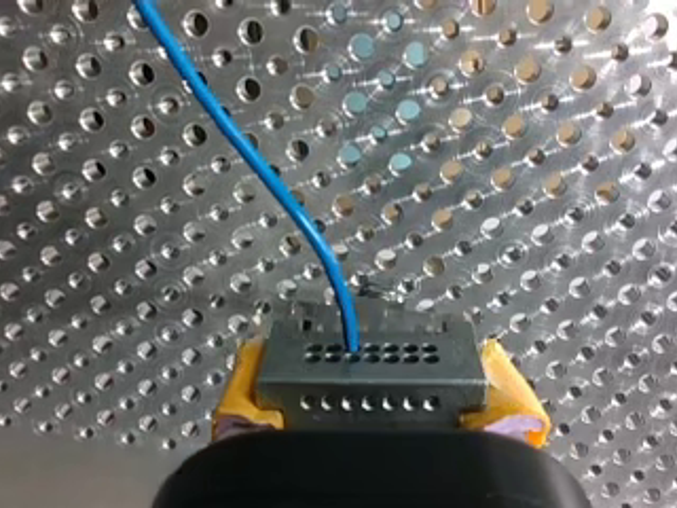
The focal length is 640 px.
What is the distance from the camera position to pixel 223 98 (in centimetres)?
24.5

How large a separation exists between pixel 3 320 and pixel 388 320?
228 mm

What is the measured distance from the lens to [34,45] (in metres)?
0.244

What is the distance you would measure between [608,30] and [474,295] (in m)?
0.111

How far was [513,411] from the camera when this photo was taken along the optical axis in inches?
4.37

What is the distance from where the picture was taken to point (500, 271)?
0.260m

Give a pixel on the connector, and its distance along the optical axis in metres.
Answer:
(367, 367), 0.116 metres

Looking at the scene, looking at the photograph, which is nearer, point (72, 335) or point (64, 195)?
point (64, 195)

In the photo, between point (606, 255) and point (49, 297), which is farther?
point (49, 297)

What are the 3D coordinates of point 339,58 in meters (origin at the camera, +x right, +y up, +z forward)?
(0.000, 0.071, 0.235)

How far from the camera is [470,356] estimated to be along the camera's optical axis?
0.118m

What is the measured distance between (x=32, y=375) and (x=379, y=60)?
0.213 metres

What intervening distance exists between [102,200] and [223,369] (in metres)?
0.090

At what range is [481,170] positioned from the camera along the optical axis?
245 millimetres

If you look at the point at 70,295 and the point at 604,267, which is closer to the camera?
the point at 604,267

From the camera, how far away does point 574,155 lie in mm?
240

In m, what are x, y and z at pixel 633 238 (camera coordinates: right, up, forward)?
(0.117, 0.006, 0.250)

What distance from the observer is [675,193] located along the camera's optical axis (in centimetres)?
24.2
